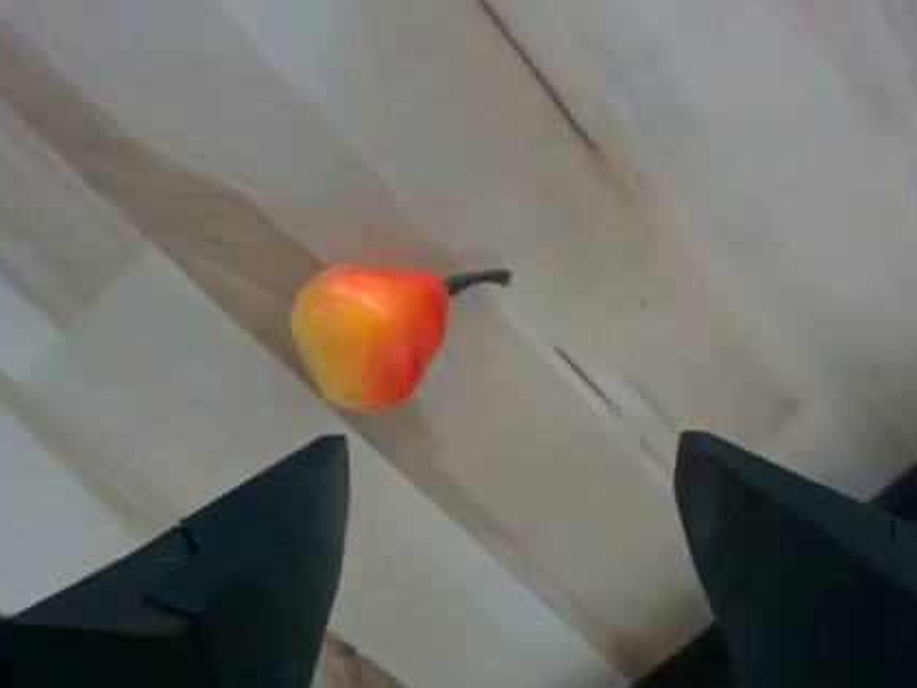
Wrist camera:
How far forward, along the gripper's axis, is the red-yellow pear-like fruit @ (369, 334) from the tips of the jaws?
30 mm ahead.
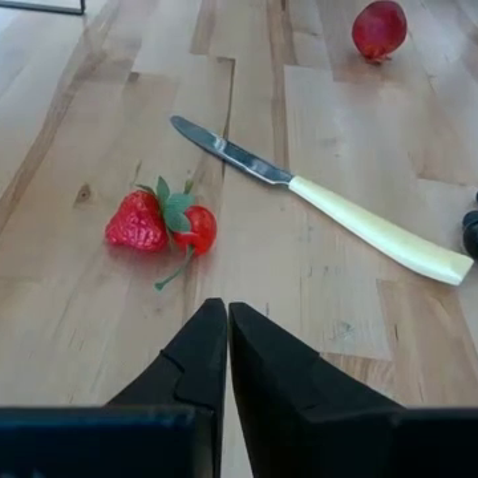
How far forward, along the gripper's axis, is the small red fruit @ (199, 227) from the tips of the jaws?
119 mm ahead.
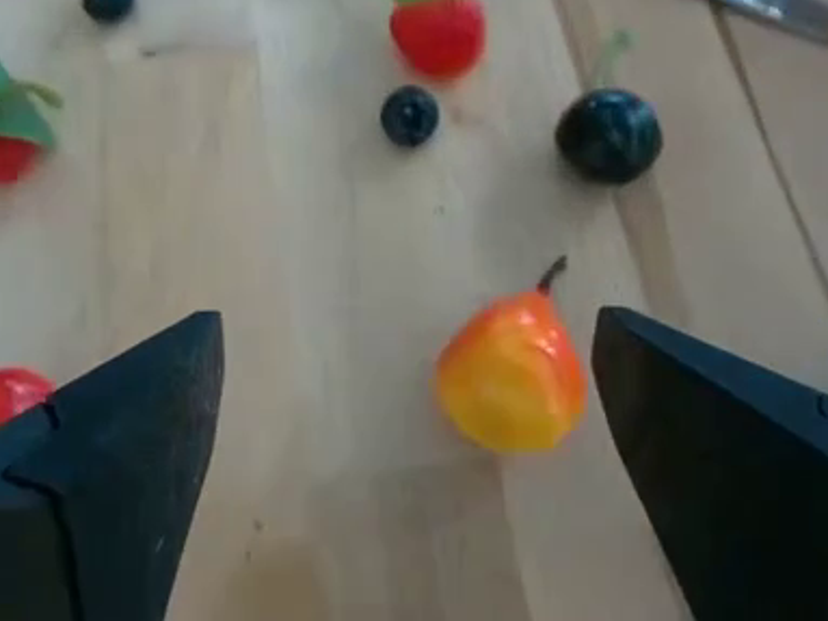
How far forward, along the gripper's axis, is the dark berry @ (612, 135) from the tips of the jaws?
68 mm ahead.
